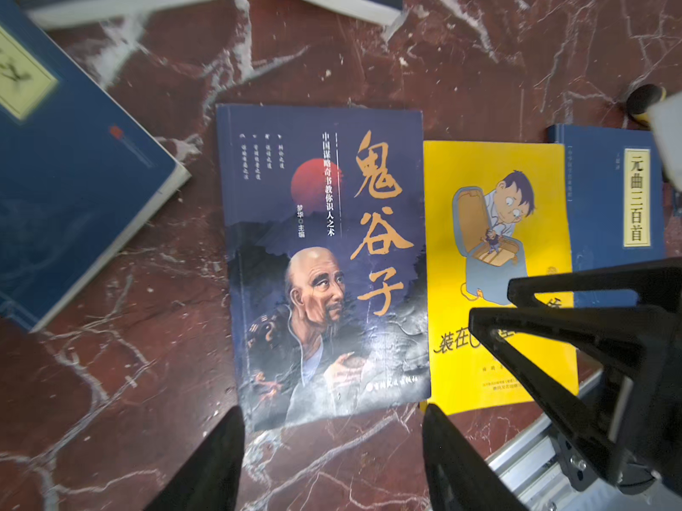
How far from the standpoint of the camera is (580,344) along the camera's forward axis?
11.8cm

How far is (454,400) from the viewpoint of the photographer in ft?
0.805

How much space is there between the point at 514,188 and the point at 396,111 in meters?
0.127

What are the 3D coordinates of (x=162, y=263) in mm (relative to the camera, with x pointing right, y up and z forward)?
(-123, -5, 193)

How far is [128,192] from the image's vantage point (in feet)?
0.554

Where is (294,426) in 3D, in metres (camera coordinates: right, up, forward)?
(-0.034, -0.116, 0.207)

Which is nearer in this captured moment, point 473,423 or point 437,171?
point 437,171

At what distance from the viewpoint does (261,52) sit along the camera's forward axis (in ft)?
0.676

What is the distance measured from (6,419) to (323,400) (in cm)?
19.8

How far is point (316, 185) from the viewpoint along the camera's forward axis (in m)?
0.207

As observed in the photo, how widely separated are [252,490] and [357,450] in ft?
0.280

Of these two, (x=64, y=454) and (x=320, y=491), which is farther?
(x=320, y=491)

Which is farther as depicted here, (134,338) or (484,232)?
(484,232)

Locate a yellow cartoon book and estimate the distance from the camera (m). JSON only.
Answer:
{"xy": [496, 248], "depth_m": 0.255}

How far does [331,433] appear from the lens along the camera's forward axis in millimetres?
233

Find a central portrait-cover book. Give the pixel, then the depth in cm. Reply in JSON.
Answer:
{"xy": [323, 266], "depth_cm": 21.1}

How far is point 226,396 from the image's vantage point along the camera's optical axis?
0.208m

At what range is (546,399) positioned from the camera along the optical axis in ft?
0.450

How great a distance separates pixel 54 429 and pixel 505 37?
0.450 meters
